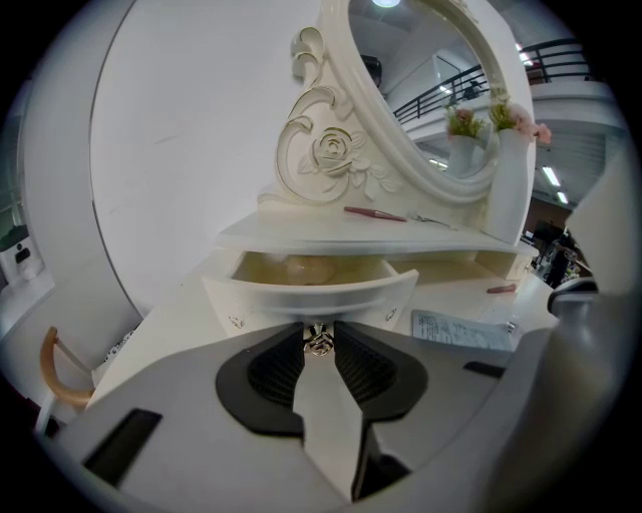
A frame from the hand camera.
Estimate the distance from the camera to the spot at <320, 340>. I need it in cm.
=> 10.3 centimeters
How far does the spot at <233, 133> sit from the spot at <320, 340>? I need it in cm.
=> 29.7 centimeters
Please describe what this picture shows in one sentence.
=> A gripper with black fingers is positioned in front of an open drawer of a white vanity table, which has an ornate mirror, a vase of flowers and a few small items on it.
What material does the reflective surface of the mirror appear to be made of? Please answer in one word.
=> Glass
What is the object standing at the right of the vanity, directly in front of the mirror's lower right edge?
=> It is a white vase holding pink flowers.
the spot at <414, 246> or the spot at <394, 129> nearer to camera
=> The spot at <414, 246>
